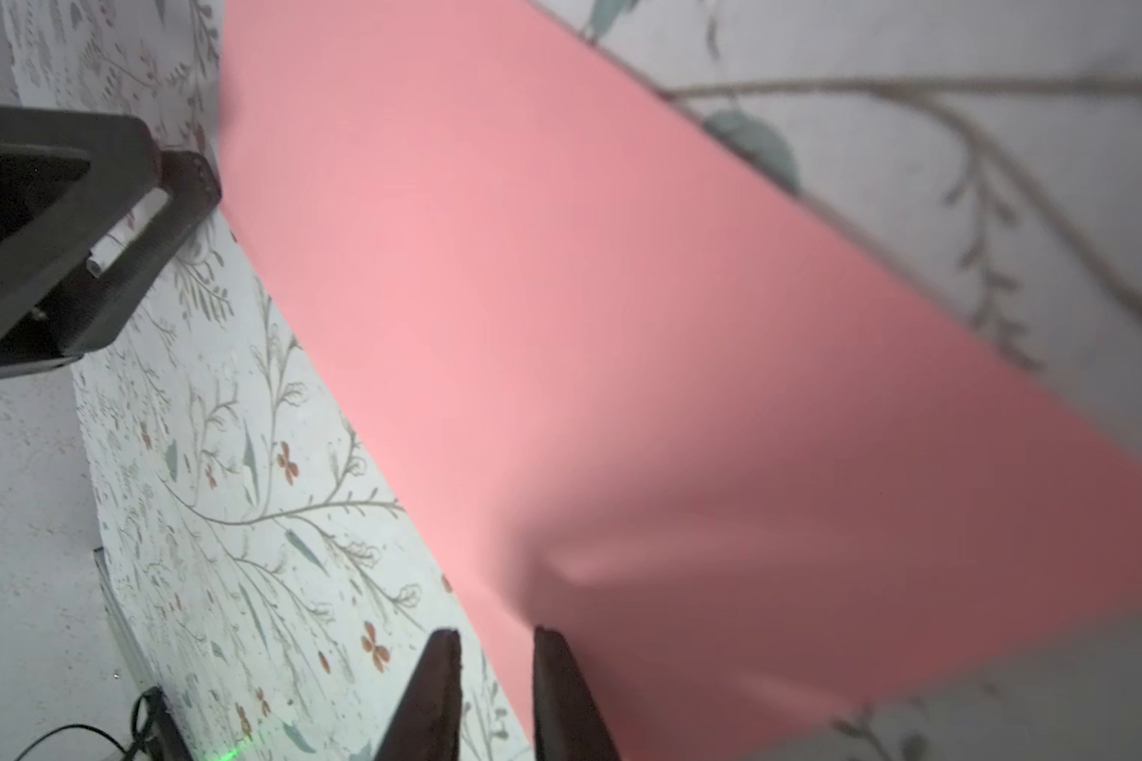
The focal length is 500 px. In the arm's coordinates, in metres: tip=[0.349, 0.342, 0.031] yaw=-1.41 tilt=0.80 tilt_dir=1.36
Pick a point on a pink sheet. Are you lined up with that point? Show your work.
Pink sheet: pixel (712, 459)
Going straight down, the gripper lands at: (529, 630)
Gap right in the picture ≈ 0.033 m
Gap up in the picture ≈ 0.043 m
Picture right, in the arm's axes = (cos(yaw), sin(yaw)) = (cos(-1.41), sin(-1.41)) = (0.160, -0.987)
Picture up, in the arm's axes = (-sin(yaw), cos(yaw)) = (0.987, 0.160)
Move = gap right × picture right + gap up × picture up = 0.033 × (0.160, -0.987) + 0.043 × (0.987, 0.160) = (0.048, -0.026) m
New position = tip + move = (0.349, 0.342) + (0.048, -0.026) = (0.397, 0.316) m
Distance to move = √(0.048² + (-0.026)²) = 0.055 m
Lined up (within 0.02 m)? 0.055 ≥ 0.02, so no
